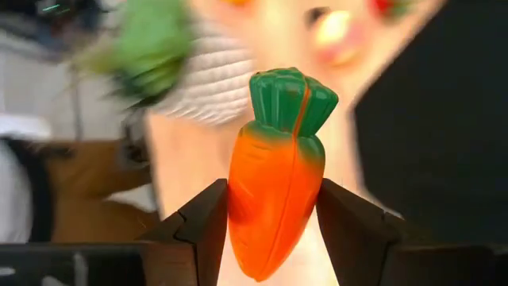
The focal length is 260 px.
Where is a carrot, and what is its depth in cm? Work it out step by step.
Position in the image: (278, 160)
Endpoints: (230, 165), (319, 183)
Apparent span = sqrt((319 - 230)**2 + (183 - 165)**2) = 91 px
True span ~ 3.2 cm
Depth = focal length * true span / apparent span = 260 * 3.2 / 91 = 9.1 cm
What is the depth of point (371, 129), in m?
0.28
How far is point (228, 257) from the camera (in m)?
0.37
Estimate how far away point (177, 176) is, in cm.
43.5
